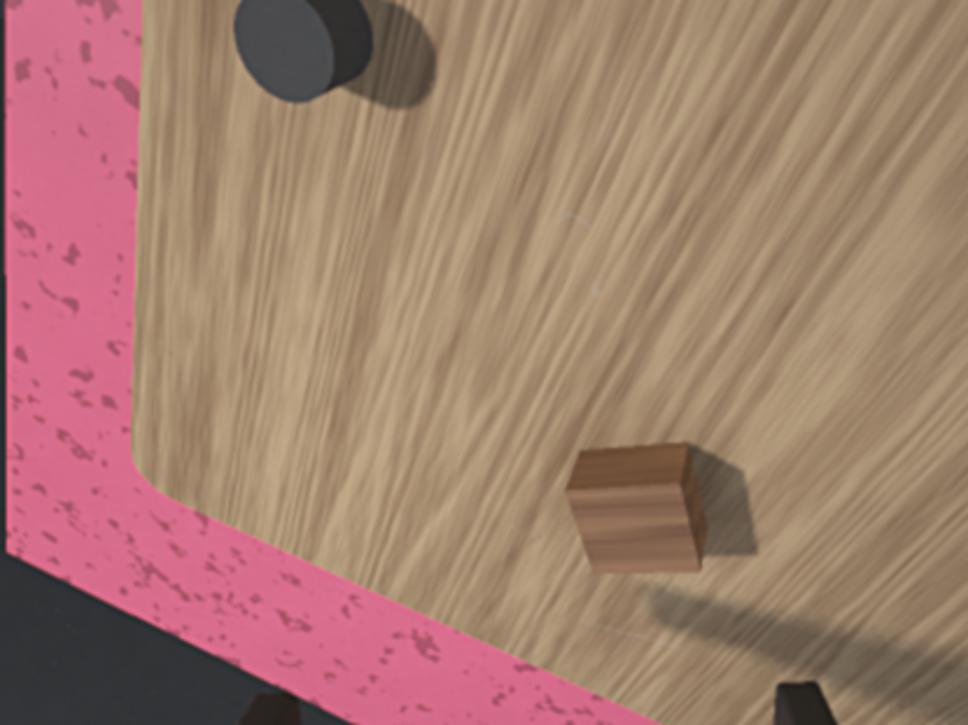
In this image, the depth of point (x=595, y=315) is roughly 201mm.
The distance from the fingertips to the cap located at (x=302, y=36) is 151mm.
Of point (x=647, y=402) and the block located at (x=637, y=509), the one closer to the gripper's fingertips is the block located at (x=637, y=509).
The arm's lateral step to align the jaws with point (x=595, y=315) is 14mm right.
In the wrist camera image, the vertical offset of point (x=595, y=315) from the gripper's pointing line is 80mm up.
